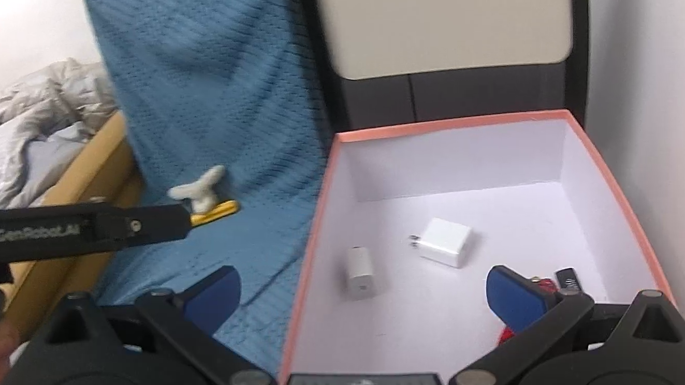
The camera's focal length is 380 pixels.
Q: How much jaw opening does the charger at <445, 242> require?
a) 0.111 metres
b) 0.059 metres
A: b)
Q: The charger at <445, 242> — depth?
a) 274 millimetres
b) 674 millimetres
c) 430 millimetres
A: c)
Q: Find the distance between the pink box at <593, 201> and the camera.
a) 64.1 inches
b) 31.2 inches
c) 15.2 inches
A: c)
